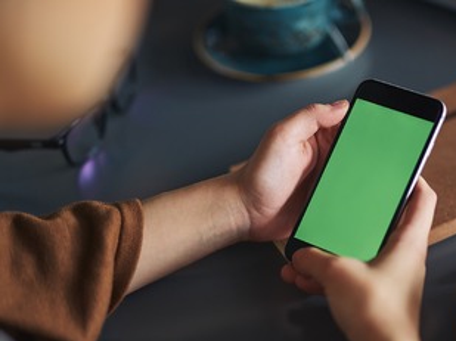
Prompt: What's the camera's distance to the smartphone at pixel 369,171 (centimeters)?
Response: 81.0 cm

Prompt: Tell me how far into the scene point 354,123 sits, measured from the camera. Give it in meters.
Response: 0.828 m

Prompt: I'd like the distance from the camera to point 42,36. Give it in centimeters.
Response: 52.6 cm

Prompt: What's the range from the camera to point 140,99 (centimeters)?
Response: 99.0 cm

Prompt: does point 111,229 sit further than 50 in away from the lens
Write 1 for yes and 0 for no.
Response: 0

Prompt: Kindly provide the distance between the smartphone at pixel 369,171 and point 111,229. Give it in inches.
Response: 7.0 in

